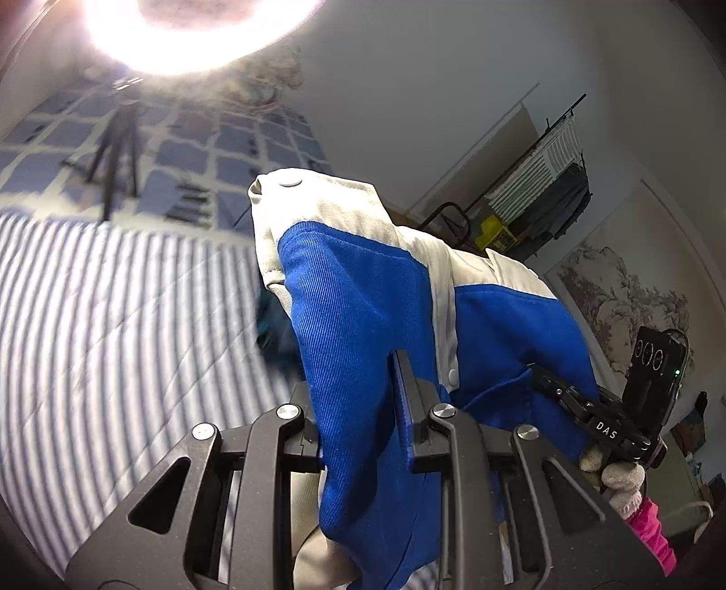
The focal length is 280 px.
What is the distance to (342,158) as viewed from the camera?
1.58 m

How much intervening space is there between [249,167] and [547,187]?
2308mm

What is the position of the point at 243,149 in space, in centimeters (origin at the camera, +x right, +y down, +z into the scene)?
(-31.5, -37.0, 62.8)

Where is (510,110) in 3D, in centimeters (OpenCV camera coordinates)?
(113.3, -136.0, 160.4)

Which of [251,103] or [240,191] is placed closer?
[240,191]

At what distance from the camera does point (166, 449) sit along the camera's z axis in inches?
7.09

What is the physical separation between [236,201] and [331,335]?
1.610 feet

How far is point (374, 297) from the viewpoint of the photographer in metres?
0.12

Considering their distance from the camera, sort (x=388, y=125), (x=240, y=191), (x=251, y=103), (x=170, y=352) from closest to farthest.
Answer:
(x=170, y=352) → (x=240, y=191) → (x=251, y=103) → (x=388, y=125)

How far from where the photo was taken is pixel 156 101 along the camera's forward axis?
19.29 inches

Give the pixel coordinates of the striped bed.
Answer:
(113,318)

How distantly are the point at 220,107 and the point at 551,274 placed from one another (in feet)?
12.25

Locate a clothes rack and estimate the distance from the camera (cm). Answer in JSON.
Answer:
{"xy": [545, 182], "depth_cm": 179.2}

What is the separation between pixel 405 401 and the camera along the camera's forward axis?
3.39 inches

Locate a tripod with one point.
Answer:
(118, 150)

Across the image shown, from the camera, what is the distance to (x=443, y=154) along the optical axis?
1.82m

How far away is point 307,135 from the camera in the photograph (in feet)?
3.32

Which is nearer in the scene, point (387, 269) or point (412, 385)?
point (412, 385)

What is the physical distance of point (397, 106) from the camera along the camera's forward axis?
1.39 metres

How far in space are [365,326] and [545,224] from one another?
247.3cm
